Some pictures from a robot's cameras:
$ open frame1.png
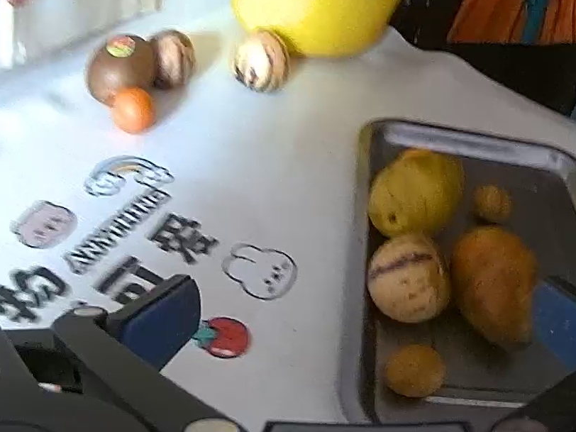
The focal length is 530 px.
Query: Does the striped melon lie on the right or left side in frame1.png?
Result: Right.
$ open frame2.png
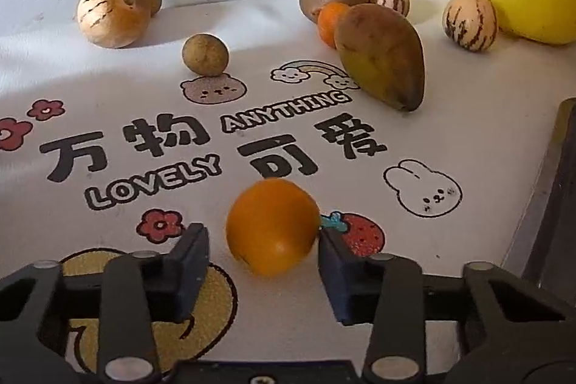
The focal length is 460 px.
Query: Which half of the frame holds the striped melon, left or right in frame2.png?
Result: Left.
